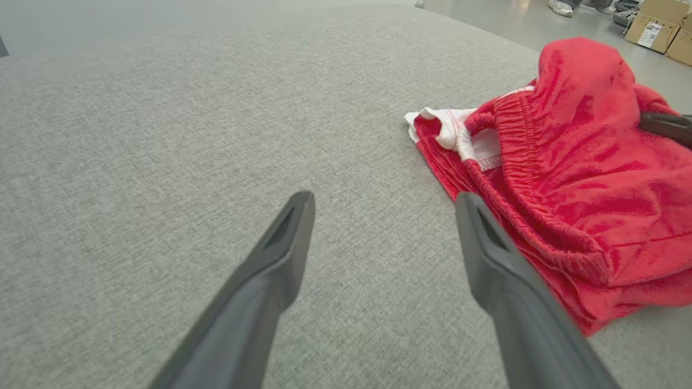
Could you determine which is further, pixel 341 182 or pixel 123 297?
pixel 341 182

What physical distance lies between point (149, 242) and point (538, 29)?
7.193ft

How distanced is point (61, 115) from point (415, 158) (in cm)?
19.6

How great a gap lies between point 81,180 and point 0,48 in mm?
486

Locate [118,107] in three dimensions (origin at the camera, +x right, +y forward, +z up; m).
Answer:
(-0.128, 0.206, 0.049)

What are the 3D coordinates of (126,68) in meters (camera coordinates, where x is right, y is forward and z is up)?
(-0.149, 0.245, 0.085)

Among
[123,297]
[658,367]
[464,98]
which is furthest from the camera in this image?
[464,98]

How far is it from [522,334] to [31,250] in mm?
164

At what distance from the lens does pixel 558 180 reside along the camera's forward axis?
0.17m

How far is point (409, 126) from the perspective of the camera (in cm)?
22.5

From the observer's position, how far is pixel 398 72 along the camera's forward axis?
11.69 inches

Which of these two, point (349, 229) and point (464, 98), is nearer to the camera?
point (349, 229)

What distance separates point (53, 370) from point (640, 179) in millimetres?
245

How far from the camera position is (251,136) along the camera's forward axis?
0.654 ft

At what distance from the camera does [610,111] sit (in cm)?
18.1

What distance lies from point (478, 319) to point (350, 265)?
57mm

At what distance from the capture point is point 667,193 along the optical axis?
0.15 meters

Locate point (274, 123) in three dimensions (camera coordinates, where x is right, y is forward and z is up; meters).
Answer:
(-0.042, 0.213, 0.043)

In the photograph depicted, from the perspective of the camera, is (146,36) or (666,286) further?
(146,36)

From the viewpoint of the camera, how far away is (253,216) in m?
0.16

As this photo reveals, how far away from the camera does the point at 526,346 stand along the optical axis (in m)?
0.06

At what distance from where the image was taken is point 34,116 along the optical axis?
19.2 centimetres

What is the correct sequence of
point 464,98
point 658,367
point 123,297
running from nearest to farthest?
point 123,297 → point 658,367 → point 464,98
